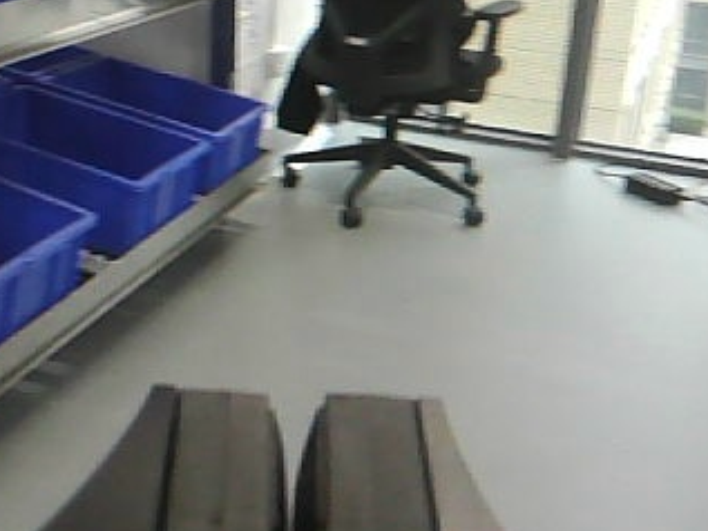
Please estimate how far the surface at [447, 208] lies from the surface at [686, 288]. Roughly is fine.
0.7 metres.

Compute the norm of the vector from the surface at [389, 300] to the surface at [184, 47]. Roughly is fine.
0.9 metres.

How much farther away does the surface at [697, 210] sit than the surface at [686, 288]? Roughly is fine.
0.6 metres.

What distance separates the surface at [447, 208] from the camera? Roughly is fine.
3.2 metres.

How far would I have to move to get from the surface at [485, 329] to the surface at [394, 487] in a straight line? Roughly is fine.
2.4 metres.

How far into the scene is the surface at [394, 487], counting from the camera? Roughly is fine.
0.1 metres.

